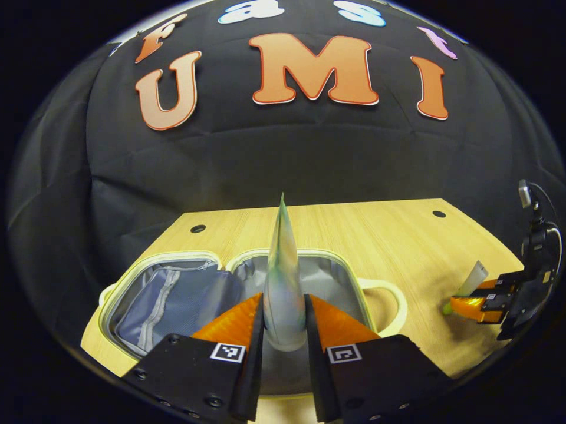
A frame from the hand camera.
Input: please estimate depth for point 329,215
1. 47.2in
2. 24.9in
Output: 2. 24.9in
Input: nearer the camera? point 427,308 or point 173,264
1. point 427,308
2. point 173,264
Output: 1. point 427,308
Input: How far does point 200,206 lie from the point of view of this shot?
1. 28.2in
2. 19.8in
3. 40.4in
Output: 1. 28.2in
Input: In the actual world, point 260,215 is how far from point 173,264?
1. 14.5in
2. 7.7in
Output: 1. 14.5in
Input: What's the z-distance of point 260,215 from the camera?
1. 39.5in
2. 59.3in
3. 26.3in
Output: 3. 26.3in
